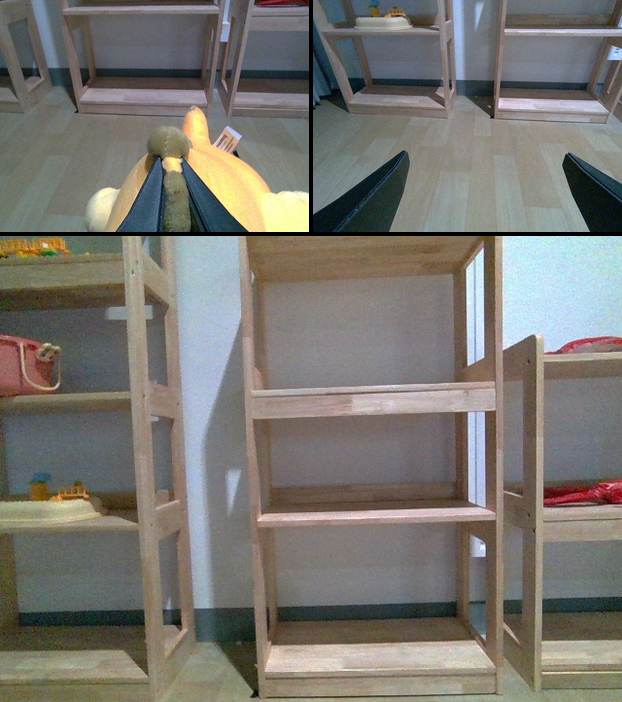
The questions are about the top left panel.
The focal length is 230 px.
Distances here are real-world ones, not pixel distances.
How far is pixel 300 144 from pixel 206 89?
502 millimetres

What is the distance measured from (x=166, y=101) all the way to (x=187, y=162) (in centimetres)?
110.1

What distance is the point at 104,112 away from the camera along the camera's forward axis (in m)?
1.166

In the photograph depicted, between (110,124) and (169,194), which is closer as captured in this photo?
(169,194)

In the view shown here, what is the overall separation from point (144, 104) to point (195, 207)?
3.645 ft

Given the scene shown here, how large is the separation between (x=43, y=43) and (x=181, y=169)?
1470 mm

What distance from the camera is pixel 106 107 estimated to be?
3.885ft

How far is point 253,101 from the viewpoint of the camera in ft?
3.947

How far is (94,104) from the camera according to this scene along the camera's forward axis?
3.857ft

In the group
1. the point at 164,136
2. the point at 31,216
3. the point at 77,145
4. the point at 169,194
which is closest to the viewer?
the point at 169,194

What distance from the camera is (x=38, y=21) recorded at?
1.260 metres

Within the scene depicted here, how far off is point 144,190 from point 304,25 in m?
1.075

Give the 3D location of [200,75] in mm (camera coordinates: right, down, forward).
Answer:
(288, -258, 1456)

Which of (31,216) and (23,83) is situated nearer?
(31,216)

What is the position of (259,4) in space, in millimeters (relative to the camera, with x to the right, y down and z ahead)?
(446, -475, 973)

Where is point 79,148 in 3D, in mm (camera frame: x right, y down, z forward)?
(-303, 132, 921)

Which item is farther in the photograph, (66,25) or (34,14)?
(34,14)

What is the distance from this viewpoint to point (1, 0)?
1005 millimetres

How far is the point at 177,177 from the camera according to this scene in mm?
82

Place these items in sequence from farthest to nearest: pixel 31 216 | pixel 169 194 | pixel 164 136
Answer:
pixel 31 216 → pixel 164 136 → pixel 169 194

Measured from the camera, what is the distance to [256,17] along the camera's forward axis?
90.3cm

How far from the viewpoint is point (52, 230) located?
0.642 metres

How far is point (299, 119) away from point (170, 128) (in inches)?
47.85
